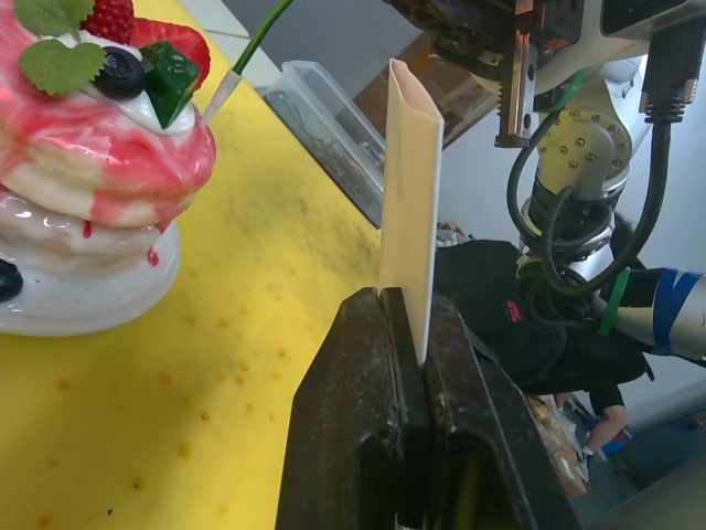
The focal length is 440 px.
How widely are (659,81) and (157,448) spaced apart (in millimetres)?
235

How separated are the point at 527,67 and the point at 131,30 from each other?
0.14 metres

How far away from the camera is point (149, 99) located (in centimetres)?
13.2

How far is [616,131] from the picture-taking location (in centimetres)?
26.2

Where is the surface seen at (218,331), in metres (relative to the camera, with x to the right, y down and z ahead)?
(-0.064, 0.030, 0.203)

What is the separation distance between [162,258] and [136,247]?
0.03m

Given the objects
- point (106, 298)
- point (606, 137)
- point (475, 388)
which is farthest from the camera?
point (606, 137)

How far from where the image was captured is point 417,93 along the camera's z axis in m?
0.07

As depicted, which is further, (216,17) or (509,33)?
(216,17)

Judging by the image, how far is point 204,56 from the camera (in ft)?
0.53

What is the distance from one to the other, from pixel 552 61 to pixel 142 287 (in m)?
0.19

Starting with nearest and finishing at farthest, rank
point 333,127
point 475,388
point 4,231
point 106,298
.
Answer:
point 475,388
point 4,231
point 106,298
point 333,127

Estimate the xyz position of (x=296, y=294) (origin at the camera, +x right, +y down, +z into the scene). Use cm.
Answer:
(-3.7, 1.7, 27.2)

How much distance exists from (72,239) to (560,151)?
27.9 centimetres

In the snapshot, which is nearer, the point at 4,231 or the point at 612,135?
the point at 4,231

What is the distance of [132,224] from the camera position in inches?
5.52

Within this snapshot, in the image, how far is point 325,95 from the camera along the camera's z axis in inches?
21.10

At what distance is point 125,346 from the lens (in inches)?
6.35

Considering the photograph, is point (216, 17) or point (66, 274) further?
point (216, 17)

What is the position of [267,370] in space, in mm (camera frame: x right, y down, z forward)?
(-43, 50, 213)

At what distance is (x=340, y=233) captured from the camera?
0.39 meters

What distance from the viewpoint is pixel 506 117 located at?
0.18m
